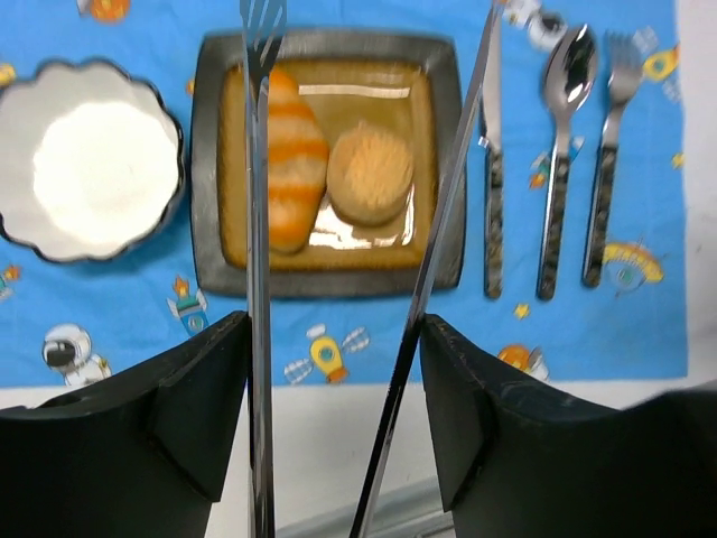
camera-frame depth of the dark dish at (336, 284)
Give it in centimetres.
around 32.4 cm
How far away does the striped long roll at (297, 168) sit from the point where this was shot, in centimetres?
around 30.4 cm
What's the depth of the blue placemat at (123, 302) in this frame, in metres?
around 0.331 m
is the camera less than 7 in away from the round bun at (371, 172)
no
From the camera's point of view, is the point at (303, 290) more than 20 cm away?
yes
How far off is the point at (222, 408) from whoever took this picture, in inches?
around 4.6 in
